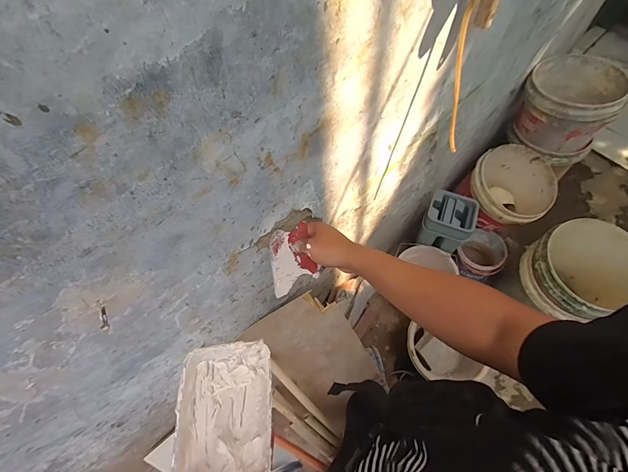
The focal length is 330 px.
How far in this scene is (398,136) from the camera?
2.515ft

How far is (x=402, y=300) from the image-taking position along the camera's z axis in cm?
45.6

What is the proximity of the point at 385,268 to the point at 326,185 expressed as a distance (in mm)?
259

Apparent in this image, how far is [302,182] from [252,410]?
0.365m

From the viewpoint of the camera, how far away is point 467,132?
3.996 ft

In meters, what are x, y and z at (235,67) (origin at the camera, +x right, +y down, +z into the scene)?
(-0.079, -0.172, 0.337)

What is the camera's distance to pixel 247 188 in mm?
492

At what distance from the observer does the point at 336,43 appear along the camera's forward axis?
0.416m

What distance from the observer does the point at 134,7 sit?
0.243 meters

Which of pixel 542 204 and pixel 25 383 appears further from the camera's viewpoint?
pixel 542 204

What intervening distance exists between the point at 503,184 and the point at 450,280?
134.1 centimetres

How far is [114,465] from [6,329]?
71.3 centimetres

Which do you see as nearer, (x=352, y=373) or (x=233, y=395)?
(x=233, y=395)

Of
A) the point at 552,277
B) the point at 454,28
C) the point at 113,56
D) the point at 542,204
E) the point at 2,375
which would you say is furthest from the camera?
the point at 542,204

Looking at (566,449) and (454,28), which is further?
(454,28)

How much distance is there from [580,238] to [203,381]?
1.287 metres

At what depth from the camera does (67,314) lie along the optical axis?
1.338 ft

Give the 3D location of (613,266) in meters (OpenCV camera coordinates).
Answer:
(1.030, 0.103, 1.111)

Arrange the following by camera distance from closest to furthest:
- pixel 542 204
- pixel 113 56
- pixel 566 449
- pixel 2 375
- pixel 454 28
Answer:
pixel 566 449 → pixel 113 56 → pixel 2 375 → pixel 454 28 → pixel 542 204

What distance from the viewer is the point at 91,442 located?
0.680 metres

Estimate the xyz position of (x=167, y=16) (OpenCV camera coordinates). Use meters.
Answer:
(-0.115, -0.173, 0.263)

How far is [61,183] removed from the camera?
0.295 meters

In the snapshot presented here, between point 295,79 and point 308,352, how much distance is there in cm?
82.2
